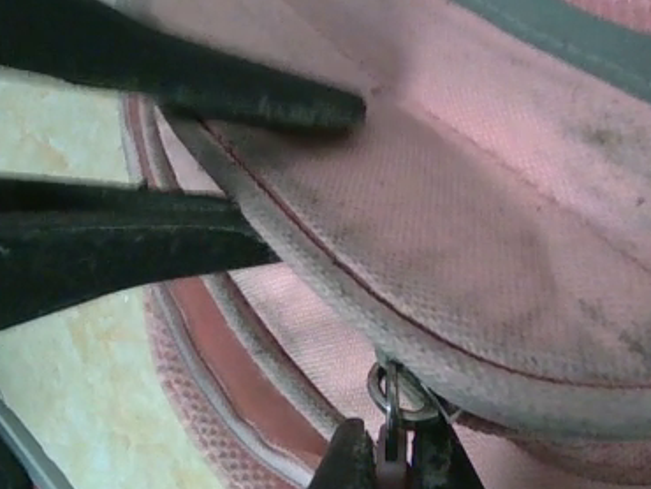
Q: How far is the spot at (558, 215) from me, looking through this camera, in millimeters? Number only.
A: 110
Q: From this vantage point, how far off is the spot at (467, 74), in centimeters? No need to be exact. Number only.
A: 12
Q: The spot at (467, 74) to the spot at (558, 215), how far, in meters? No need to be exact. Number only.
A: 0.03
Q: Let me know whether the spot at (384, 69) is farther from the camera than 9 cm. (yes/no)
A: yes
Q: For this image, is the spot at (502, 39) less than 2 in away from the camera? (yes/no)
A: no
